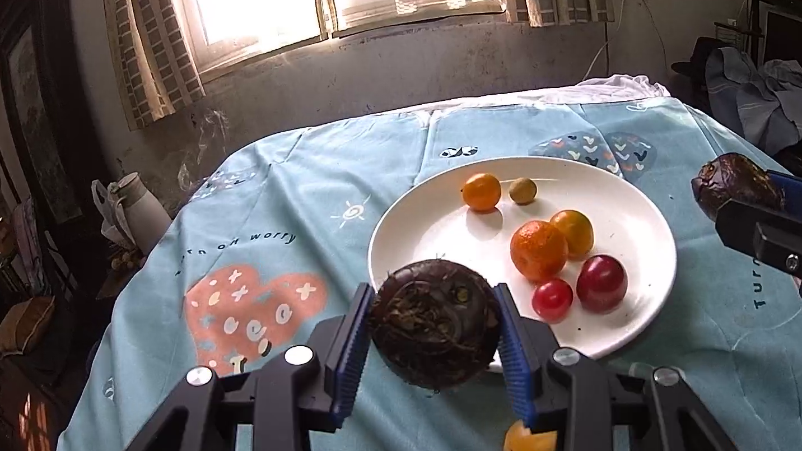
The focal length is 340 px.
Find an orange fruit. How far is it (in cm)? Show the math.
Pixel: (538, 248)
Endpoints: (518, 270), (559, 230)
Apparent size = √((559 - 518)² + (270 - 230)²) = 57 px
True size ≈ 4.3 cm
Depth = focal length · true size / apparent size = 340 · 4.3 / 57 = 25.6 cm
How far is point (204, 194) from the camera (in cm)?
47.9
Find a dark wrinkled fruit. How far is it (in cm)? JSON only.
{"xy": [436, 311], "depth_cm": 9.7}
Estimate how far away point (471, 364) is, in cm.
9.1
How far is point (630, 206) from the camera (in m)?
0.29
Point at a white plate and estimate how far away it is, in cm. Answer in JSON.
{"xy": [429, 223], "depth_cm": 33.3}
